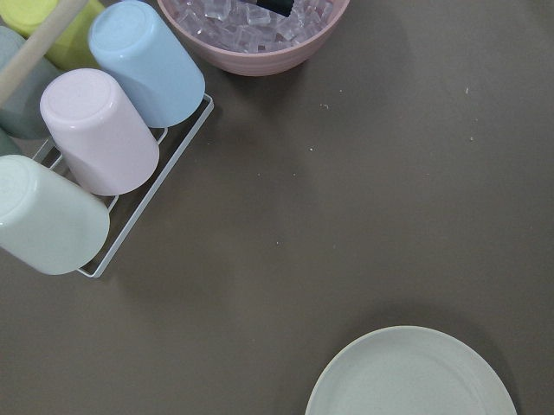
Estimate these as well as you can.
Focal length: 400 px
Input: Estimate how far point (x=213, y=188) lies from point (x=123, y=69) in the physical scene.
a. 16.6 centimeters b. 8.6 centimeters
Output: a.
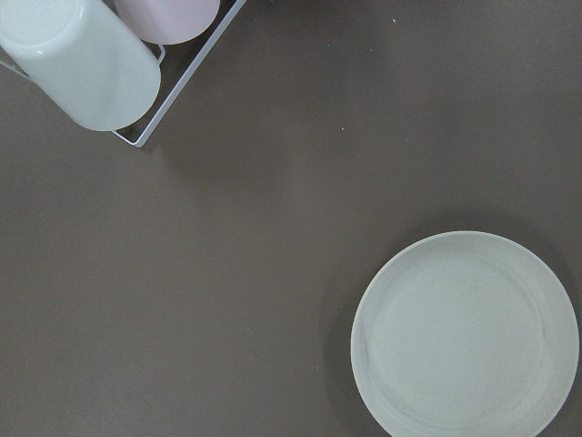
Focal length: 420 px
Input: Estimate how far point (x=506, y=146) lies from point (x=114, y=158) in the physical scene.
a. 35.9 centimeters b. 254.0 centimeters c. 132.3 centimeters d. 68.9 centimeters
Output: a.
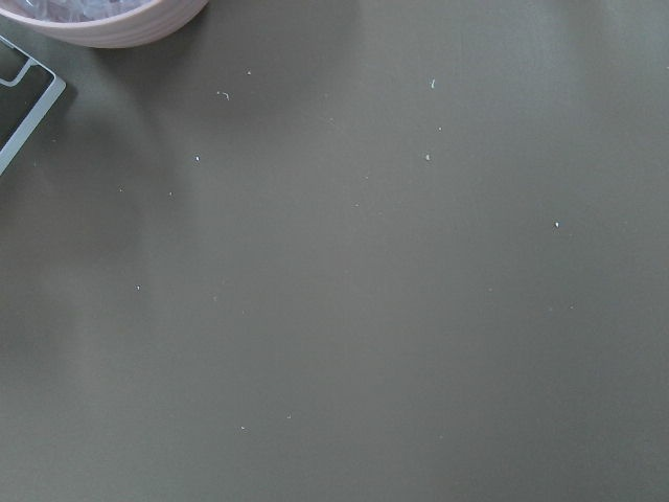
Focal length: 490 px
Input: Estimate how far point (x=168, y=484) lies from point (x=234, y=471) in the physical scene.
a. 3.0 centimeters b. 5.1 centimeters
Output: b.
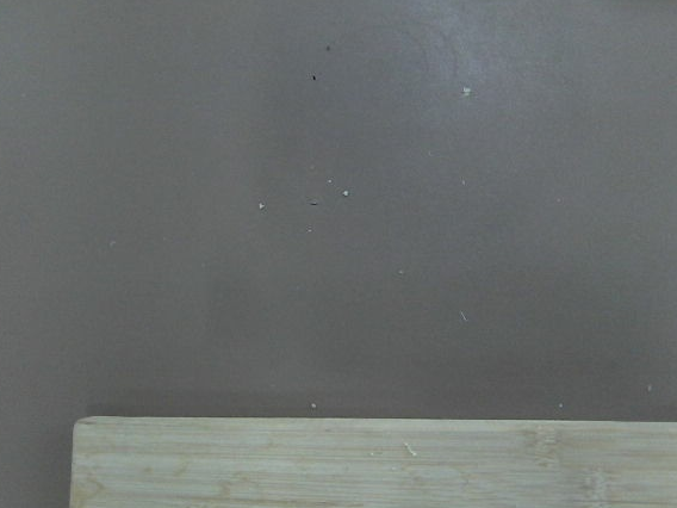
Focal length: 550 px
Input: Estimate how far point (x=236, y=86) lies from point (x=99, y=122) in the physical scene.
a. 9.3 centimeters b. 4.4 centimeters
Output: a.
